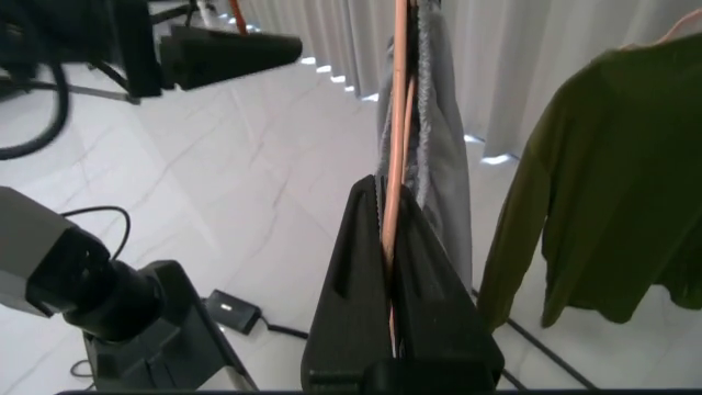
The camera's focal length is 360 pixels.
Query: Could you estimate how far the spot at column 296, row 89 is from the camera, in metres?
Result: Maybe 2.301 m.
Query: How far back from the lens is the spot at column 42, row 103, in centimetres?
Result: Looks like 263.4 cm.
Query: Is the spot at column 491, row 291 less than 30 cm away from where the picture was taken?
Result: no
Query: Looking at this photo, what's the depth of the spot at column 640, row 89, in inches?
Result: 16.0 in from the camera.
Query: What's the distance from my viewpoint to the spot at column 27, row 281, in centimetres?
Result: Around 33.5 cm.
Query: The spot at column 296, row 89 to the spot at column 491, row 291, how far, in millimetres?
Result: approx 1941 mm
